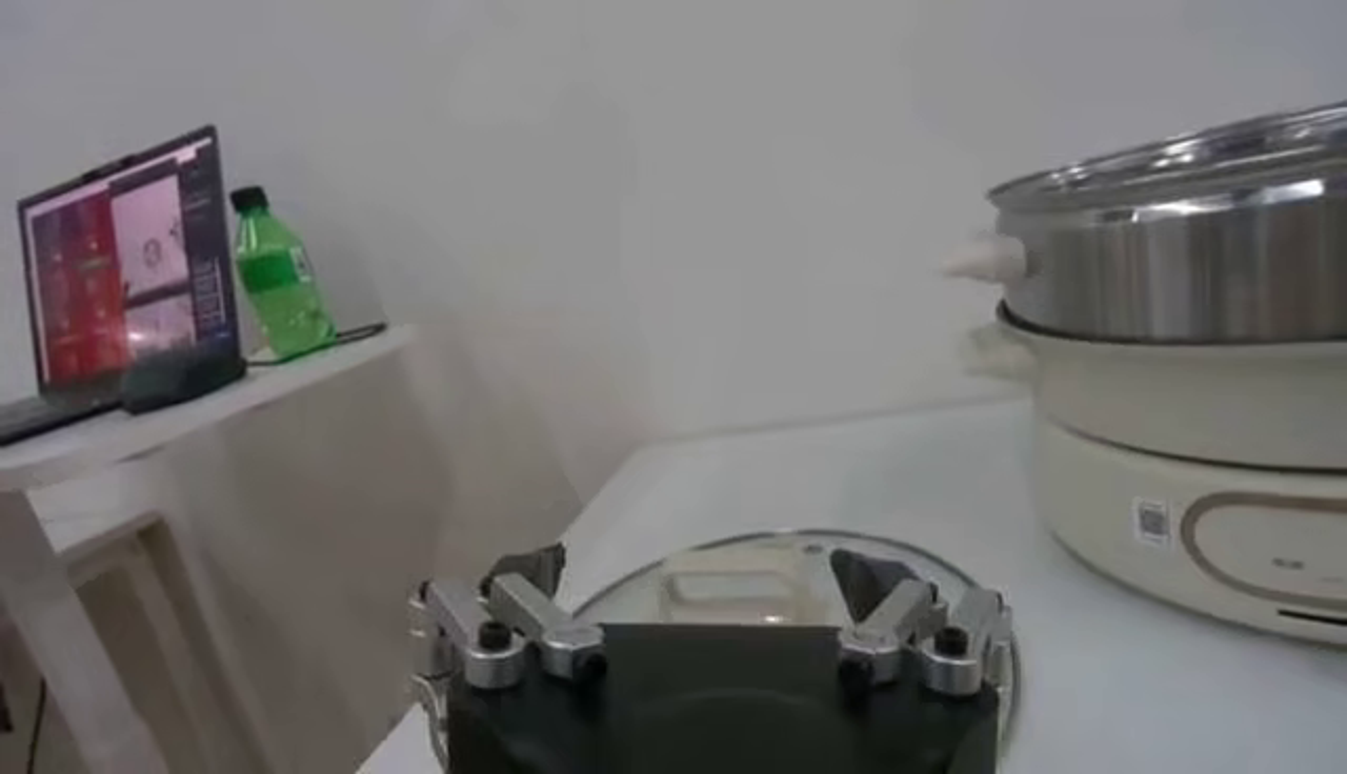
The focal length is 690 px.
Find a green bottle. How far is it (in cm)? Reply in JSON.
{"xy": [276, 274], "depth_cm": 67.0}
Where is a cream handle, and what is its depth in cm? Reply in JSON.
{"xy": [744, 585], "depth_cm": 39.3}
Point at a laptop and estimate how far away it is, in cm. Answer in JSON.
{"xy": [121, 257], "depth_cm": 81.6}
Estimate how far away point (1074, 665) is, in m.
0.342
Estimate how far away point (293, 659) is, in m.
1.230
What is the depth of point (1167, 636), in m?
0.344
